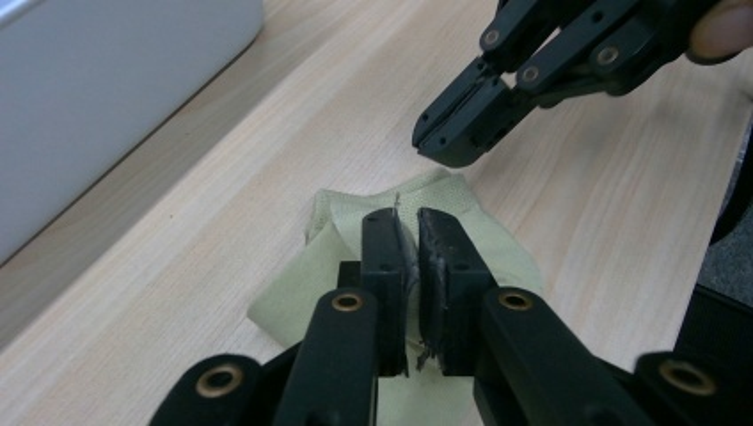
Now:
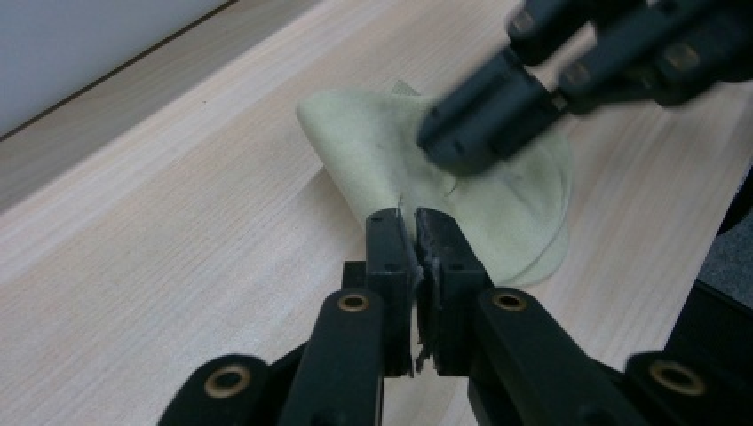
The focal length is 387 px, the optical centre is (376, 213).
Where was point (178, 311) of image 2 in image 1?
out of view
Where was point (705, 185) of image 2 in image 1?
[677, 238]
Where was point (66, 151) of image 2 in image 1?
[40, 290]
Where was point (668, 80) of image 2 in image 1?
moved
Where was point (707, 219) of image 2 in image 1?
[681, 276]
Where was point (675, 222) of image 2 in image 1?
[649, 284]
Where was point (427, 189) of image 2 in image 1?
hidden
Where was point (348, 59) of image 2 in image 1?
[309, 147]
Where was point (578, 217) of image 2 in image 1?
[550, 292]
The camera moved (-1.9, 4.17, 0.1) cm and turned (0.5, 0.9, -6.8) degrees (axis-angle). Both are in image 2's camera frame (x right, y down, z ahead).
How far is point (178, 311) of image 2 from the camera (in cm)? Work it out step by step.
Match in image 1: out of view, so can't triangulate
Depth by eye ≈ 13.3 cm
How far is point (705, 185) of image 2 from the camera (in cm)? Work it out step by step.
Match in image 1: (677, 238)
Lens distortion: small
Without the rotation = (677, 238) rotated by (-0.5, -0.9, 6.8) degrees = (662, 276)
Parallax in y = 276 - 185 = 91 px
Pixels from centre = 276 - 213 = 63 px
Depth = (focal length · move down - pixels from centre · move ahead) / parallax = (387 · 4.17 - 63 · 0.1) / 91 = (1613.79 - 6.3) / 91 = 1607.49 / 91 = 17.7 cm
